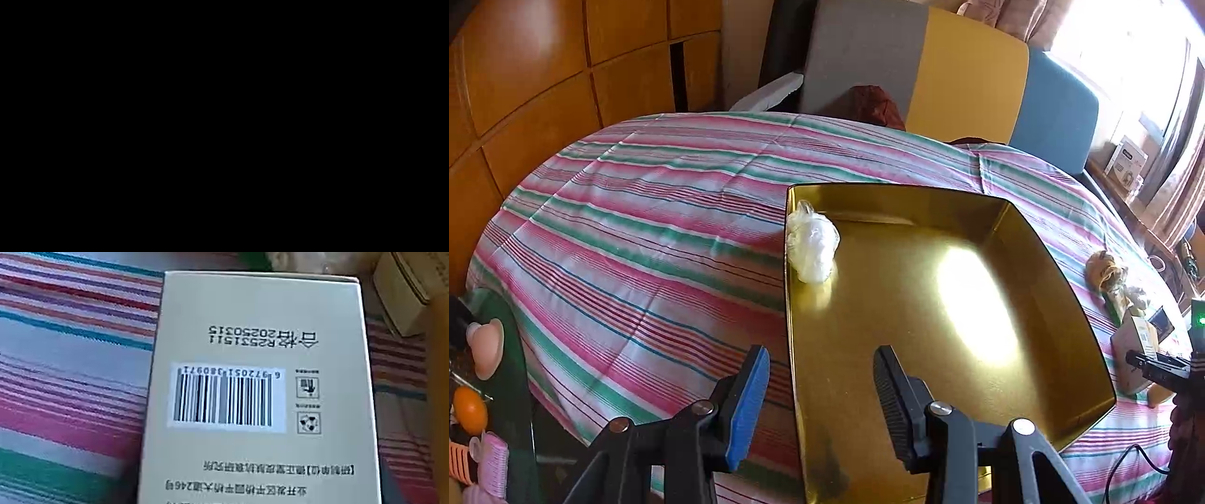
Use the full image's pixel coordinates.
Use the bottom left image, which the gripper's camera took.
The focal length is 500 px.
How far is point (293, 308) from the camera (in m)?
0.117
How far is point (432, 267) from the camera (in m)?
0.163
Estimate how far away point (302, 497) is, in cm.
9.5
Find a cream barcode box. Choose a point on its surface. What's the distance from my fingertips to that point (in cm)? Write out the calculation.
Where the fingertips would meet: pixel (260, 475), depth ≈ 12.9 cm
Cream barcode box: pixel (261, 476), depth ≈ 9.8 cm
Ahead = object depth − fingertip depth = 9.8 − 12.9 = -3.1 cm
Right of the fingertips ≈ 0.0 cm
Down from the fingertips ≈ -0.9 cm
Straight-line distance = √(ahead² + right² + down²) = √((-3.1)² + 0.0² + (-0.9)²) = 3.2 cm
